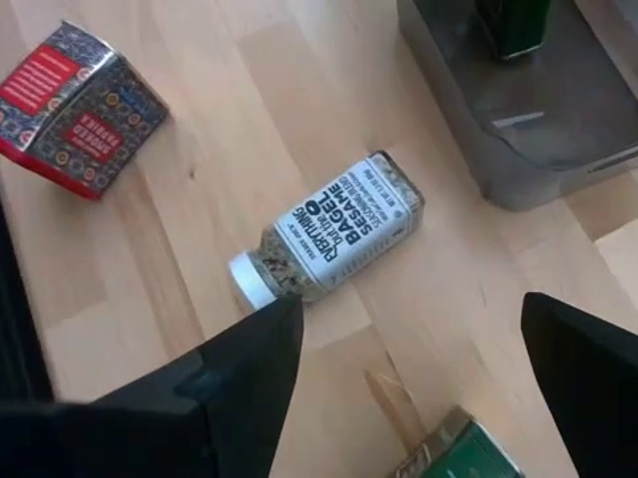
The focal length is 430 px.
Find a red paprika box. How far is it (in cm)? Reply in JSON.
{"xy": [64, 86], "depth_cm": 23.0}
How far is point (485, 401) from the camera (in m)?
0.242
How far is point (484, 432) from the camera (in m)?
0.186
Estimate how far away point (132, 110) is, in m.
0.272
